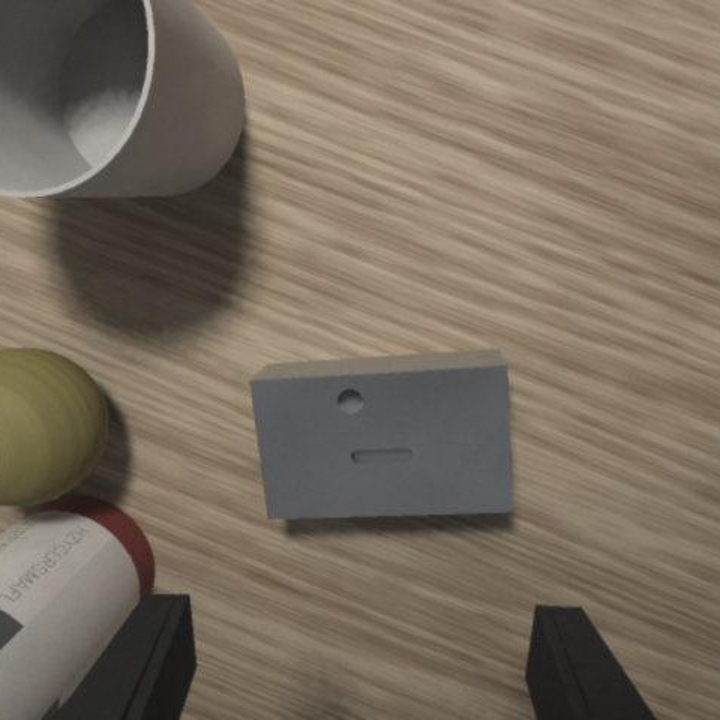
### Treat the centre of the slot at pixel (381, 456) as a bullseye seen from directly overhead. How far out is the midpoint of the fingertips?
Approx. 0.004 m

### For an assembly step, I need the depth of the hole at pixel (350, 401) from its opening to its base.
Approx. 0.007 m

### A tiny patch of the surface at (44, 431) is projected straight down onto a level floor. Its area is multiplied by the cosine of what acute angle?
Approx. 50 degrees

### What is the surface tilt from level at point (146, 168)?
Approx. 88 degrees

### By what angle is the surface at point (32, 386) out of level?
Approx. 61 degrees

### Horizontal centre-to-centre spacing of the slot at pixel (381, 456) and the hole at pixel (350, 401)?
Approx. 0.022 m

